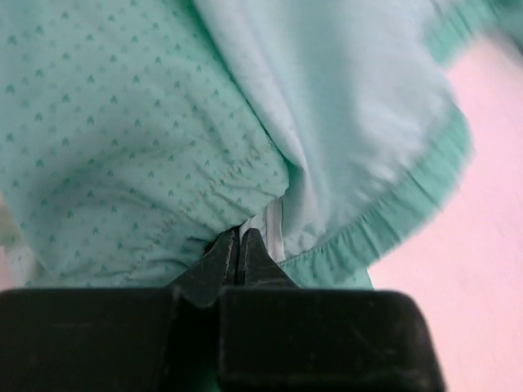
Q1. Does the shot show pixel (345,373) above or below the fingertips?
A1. below

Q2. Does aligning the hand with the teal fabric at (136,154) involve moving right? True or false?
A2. false

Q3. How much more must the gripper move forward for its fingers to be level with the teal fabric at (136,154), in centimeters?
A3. 0.6 centimeters

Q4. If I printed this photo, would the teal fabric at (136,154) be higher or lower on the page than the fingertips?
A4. higher

